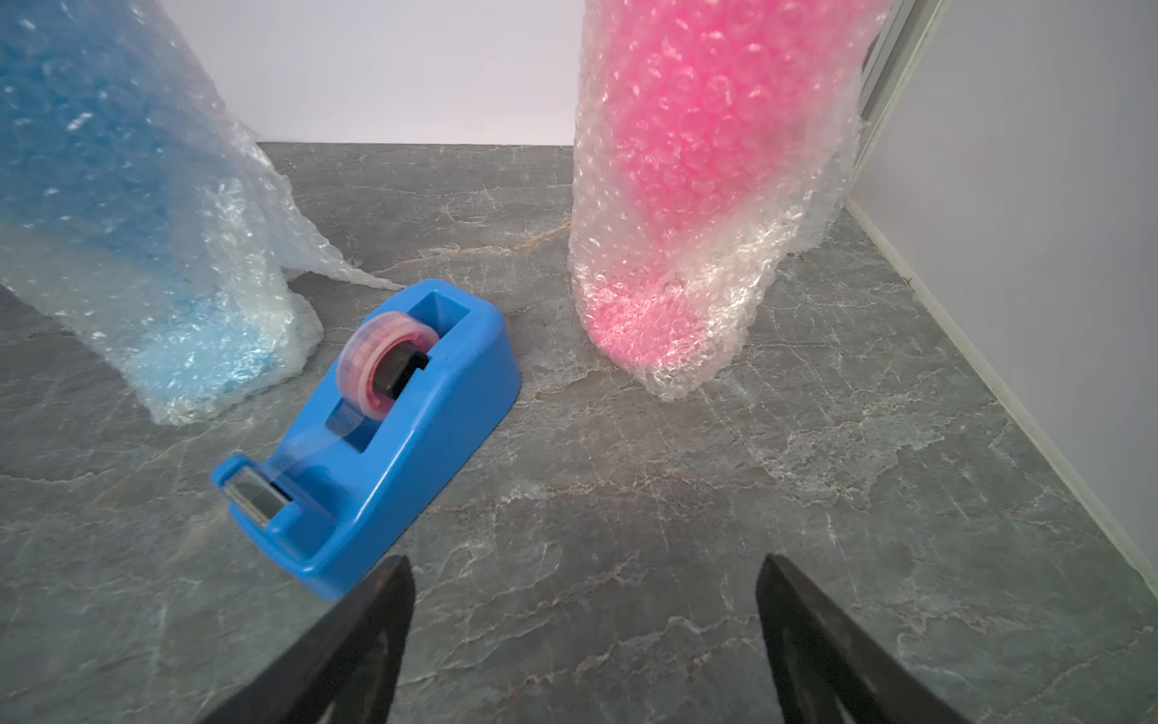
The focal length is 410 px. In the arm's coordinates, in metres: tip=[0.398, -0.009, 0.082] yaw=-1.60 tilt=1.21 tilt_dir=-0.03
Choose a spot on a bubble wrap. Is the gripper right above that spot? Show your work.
Bubble wrap: pixel (740, 282)
Spot straight below the gripper: (583, 644)
Gap right in the image ≈ 0.066 m
Gap up in the image ≈ 0.112 m
Image right, in the arm's axes = (cos(yaw), sin(yaw)) = (cos(-1.60), sin(-1.60)) = (-0.029, -1.000)
Image up, in the arm's axes = (-sin(yaw), cos(yaw)) = (1.000, -0.029)
Move = gap right × image right + gap up × image up = 0.066 × (-0.029, -1.000) + 0.112 × (1.000, -0.029) = (0.110, -0.069) m
Goal = tip + move = (0.398, -0.009) + (0.110, -0.069) = (0.508, -0.078) m
Distance to move = √(0.110² + (-0.069)²) = 0.130 m
Lined up (within 0.02 m)? 0.130 ≥ 0.02, so no
